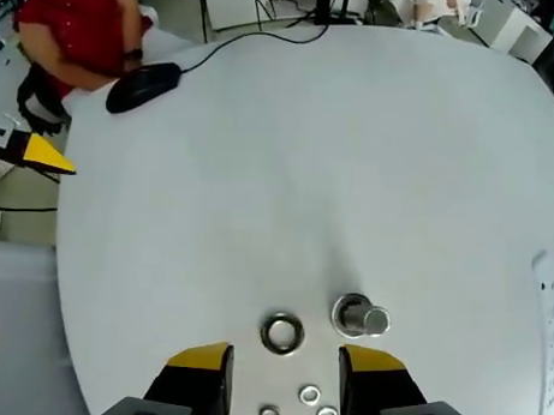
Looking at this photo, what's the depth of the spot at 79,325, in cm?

19.1 cm

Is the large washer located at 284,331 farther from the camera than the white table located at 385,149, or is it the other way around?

the white table

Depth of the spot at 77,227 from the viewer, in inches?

9.0 in

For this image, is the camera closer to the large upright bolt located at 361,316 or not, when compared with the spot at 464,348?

yep

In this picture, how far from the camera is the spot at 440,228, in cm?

21.8 cm

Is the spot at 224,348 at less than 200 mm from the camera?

yep

